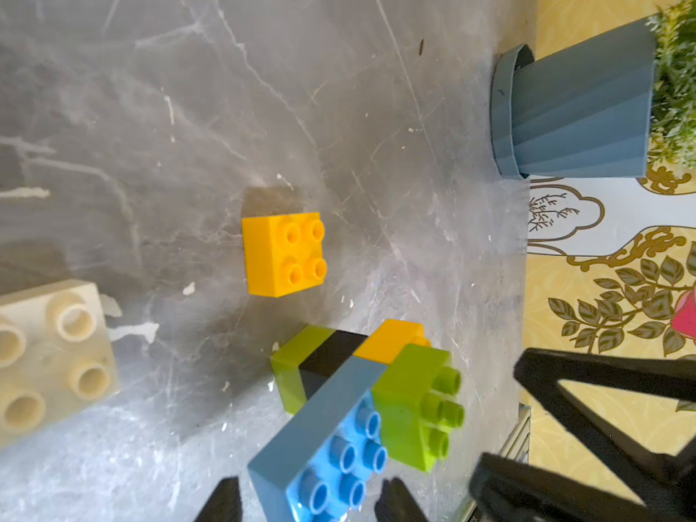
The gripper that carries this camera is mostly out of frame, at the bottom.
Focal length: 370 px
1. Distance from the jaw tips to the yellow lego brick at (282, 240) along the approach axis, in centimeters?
8.1
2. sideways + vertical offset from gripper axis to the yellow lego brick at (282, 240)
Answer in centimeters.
left: 0.9, up: 3.7
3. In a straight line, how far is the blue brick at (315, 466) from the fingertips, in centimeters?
2.6
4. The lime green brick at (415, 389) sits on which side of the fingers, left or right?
right
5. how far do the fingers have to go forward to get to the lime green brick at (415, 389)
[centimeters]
4.3
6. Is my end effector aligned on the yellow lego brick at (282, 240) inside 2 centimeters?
no
